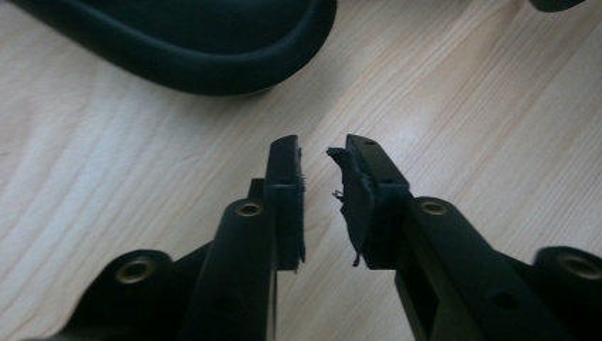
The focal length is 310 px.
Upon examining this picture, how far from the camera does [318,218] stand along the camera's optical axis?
0.139m

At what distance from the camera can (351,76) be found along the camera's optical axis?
0.470ft

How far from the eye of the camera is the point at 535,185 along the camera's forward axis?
0.486ft

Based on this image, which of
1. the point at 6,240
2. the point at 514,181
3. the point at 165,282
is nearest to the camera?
the point at 165,282

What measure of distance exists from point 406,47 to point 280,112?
0.068 meters

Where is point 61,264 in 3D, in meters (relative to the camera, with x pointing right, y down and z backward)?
(-0.101, 0.040, -0.128)

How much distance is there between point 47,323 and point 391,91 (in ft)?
0.588

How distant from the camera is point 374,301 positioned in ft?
0.455

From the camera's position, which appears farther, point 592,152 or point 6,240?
point 592,152

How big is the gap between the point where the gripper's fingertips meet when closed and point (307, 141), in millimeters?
33

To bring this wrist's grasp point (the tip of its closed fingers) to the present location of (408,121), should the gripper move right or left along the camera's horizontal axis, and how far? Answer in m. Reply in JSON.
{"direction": "right", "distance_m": 0.045}

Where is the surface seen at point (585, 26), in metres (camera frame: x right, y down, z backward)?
(0.143, -0.073, -0.155)

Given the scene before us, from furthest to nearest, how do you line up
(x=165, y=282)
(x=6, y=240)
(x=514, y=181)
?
(x=514, y=181), (x=6, y=240), (x=165, y=282)

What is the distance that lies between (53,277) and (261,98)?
116 mm

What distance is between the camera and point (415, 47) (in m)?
0.147

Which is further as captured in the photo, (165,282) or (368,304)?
(368,304)

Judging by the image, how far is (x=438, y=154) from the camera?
0.145 metres

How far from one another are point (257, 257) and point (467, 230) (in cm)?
4.4

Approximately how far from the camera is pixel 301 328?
135 mm

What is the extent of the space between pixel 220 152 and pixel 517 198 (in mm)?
141

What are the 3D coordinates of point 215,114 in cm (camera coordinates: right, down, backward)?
(-3.8, -2.5, -13.7)

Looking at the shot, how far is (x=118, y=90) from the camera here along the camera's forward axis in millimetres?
134

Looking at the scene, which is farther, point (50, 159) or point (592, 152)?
point (592, 152)

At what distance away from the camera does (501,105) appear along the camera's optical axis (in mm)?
149

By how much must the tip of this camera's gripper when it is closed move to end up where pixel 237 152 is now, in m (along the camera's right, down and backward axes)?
(-0.033, -0.003, -0.029)

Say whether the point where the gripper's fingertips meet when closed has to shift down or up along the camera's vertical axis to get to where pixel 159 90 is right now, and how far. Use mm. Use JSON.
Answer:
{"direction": "up", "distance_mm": 31}

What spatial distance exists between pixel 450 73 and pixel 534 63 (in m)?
0.044
